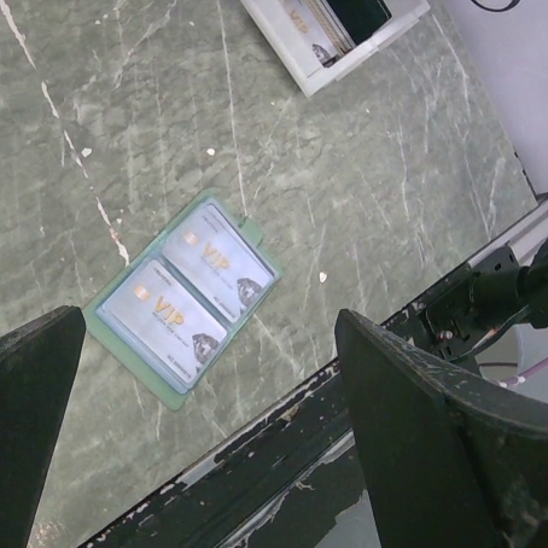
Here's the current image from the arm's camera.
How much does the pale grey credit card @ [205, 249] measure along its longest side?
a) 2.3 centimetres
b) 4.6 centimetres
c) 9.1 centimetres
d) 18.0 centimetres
c

